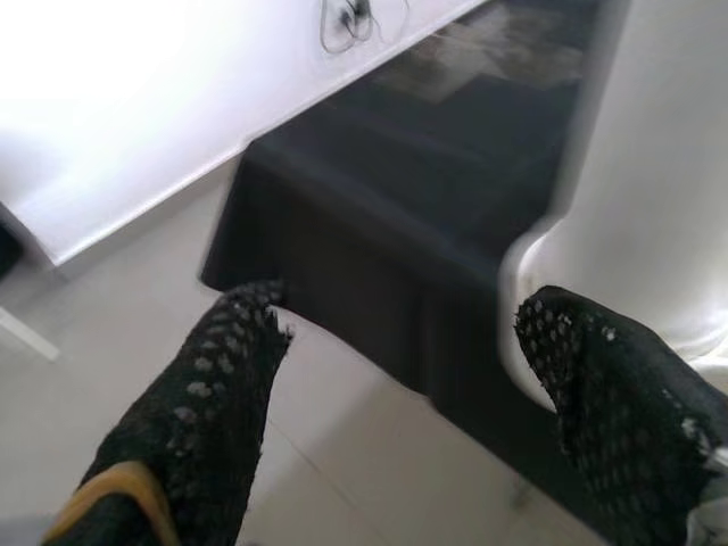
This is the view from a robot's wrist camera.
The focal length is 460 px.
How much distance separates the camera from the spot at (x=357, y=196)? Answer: Roughly 22.3 centimetres from the viewpoint.
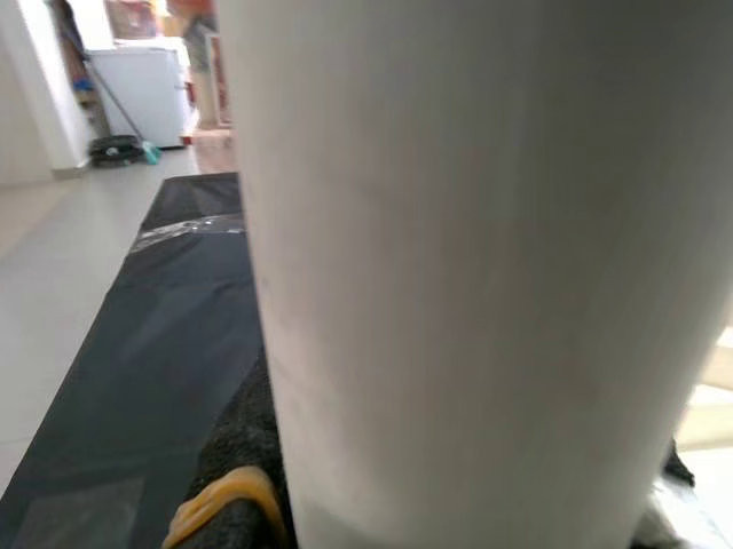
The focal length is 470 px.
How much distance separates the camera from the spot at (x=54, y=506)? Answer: Roughly 22.9 centimetres from the viewpoint.
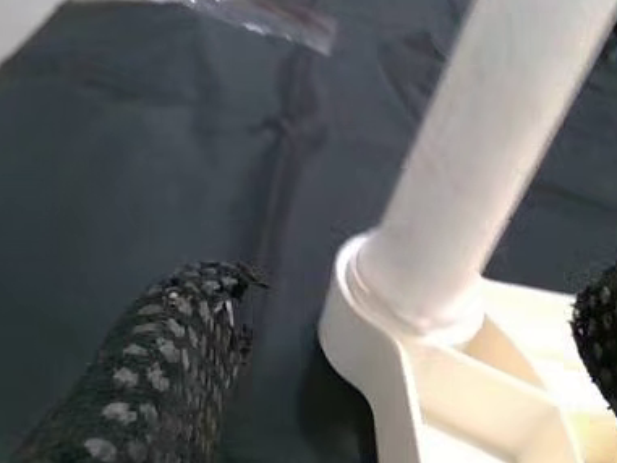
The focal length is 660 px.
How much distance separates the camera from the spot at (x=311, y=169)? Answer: Roughly 31.6 centimetres from the viewpoint.
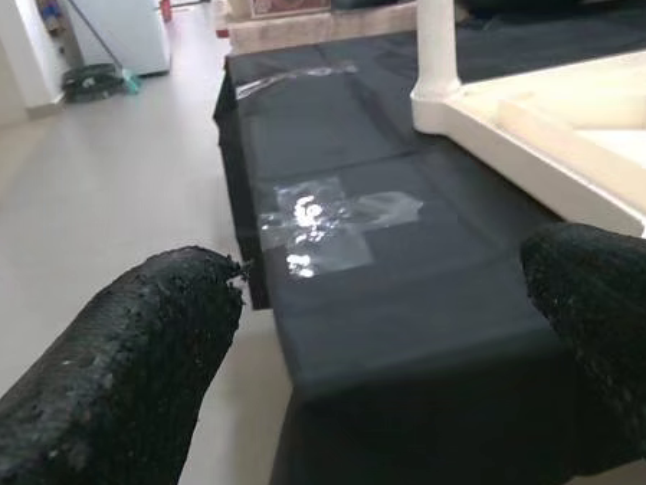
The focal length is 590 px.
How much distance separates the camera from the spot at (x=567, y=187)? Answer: Roughly 39.0 centimetres from the viewpoint.
